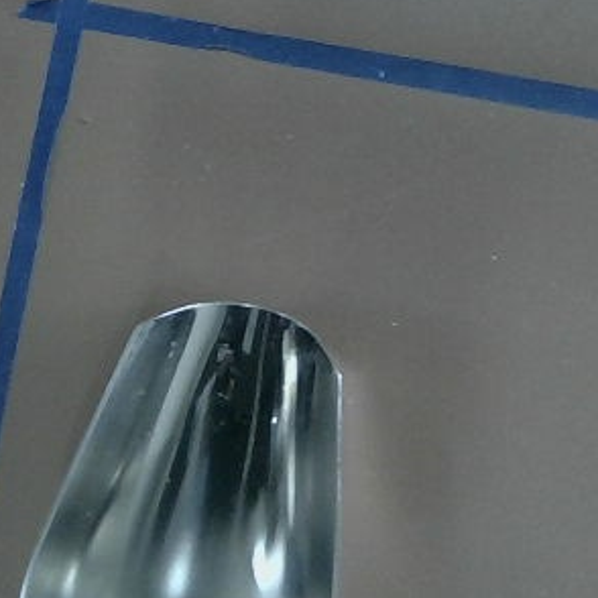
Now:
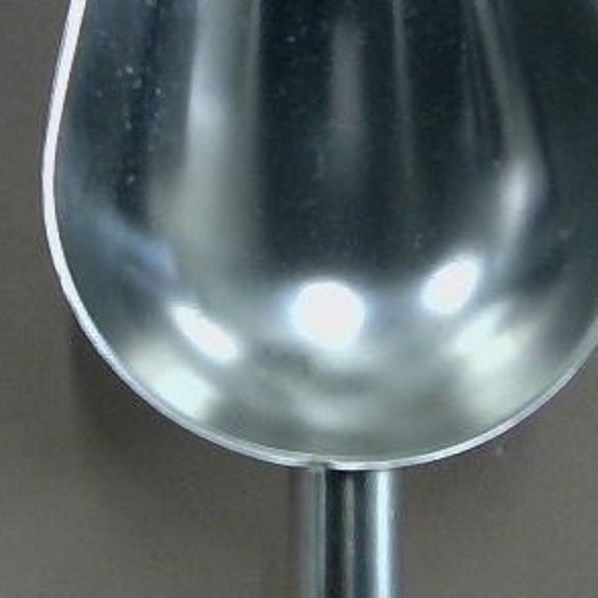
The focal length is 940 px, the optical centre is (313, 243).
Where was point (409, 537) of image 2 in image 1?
out of view
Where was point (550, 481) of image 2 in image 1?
out of view
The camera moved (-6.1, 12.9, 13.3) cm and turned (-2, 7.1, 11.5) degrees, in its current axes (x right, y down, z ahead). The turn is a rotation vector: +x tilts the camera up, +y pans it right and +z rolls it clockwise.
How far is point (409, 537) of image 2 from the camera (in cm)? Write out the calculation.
In image 1: out of view, so can't triangulate
Depth ≈ 19.9 cm
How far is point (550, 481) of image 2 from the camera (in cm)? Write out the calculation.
In image 1: out of view, so can't triangulate
Depth ≈ 20.0 cm
